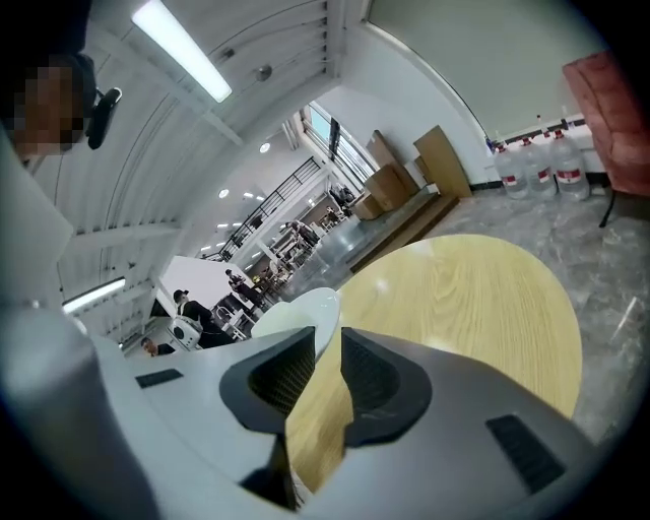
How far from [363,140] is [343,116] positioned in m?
0.639

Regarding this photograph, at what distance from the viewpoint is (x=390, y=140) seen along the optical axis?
6.891ft

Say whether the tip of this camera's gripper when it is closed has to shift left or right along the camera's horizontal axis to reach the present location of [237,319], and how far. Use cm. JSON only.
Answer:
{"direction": "left", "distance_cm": 159.3}

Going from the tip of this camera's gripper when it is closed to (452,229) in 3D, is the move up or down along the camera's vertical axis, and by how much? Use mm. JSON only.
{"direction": "up", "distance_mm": 345}

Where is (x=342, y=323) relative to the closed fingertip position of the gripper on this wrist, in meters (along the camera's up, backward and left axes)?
(-0.123, -0.272, -0.051)

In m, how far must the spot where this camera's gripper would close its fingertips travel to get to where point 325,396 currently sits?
0.233

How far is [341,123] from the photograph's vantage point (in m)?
2.696

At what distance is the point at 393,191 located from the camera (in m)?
2.364

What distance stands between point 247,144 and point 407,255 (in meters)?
2.659

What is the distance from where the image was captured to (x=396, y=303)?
0.304 m

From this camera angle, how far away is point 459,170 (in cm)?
142.1

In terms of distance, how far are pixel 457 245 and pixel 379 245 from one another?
74.56 inches

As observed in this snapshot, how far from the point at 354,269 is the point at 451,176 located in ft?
6.155

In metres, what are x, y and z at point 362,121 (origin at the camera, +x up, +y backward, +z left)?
(2.418, -2.221, -0.656)

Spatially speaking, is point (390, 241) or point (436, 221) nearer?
point (436, 221)

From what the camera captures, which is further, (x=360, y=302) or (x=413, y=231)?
(x=413, y=231)

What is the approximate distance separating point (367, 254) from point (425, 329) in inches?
77.02

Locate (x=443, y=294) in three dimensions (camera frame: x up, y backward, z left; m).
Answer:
(-0.069, -0.232, -0.210)

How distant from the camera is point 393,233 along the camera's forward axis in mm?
2099

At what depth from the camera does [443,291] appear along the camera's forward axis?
23.5cm

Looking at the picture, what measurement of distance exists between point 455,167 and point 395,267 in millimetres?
2121

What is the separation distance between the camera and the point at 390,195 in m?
2.377

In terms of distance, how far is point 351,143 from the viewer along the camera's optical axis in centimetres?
365.0

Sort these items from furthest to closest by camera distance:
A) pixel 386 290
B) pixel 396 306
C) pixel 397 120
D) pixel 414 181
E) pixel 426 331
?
pixel 414 181 > pixel 397 120 > pixel 386 290 > pixel 396 306 > pixel 426 331

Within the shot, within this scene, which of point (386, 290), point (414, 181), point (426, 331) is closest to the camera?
point (426, 331)

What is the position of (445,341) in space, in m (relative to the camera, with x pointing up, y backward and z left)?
(-0.122, -0.168, -0.169)
